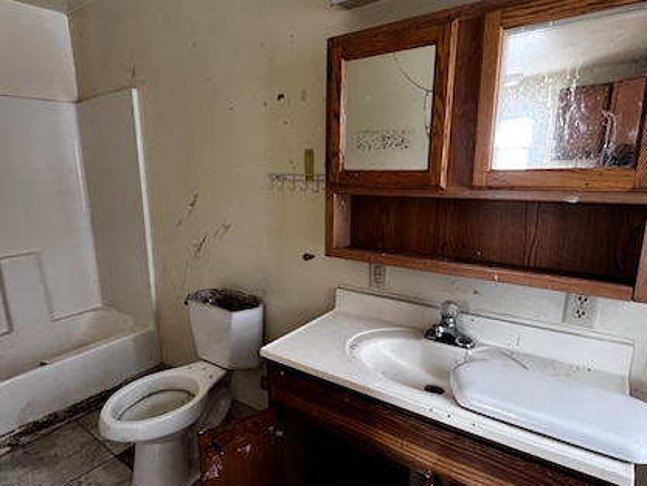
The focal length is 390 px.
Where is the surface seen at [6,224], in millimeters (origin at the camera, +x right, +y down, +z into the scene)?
(-1844, -106, 2173)

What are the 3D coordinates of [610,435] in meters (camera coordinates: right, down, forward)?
(0.53, 0.36, 0.75)

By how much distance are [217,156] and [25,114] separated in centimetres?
137

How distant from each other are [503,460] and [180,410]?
1.17m

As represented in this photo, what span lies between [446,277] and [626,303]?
45 cm

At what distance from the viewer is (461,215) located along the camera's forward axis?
4.04ft

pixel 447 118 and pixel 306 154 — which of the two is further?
pixel 306 154

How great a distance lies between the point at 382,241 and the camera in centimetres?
137

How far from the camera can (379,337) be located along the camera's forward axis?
4.24ft

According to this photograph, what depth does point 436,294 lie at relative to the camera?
1316mm

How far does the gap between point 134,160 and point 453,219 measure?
1748mm

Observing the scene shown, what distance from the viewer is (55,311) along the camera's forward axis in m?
2.38

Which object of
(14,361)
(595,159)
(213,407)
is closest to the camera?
(595,159)

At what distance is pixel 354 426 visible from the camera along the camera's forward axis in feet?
3.53

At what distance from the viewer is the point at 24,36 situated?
218cm

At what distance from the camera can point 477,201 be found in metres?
1.20

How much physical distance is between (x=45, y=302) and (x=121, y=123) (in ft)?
3.99

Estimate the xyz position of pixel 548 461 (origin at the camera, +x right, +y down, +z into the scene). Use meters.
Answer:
(0.45, 0.44, 0.80)

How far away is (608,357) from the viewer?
42.1 inches

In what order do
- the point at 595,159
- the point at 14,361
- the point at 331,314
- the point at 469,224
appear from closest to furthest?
the point at 595,159
the point at 469,224
the point at 331,314
the point at 14,361

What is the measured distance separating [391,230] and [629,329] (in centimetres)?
68

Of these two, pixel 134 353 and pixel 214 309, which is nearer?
pixel 214 309

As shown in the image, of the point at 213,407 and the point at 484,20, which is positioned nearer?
the point at 484,20
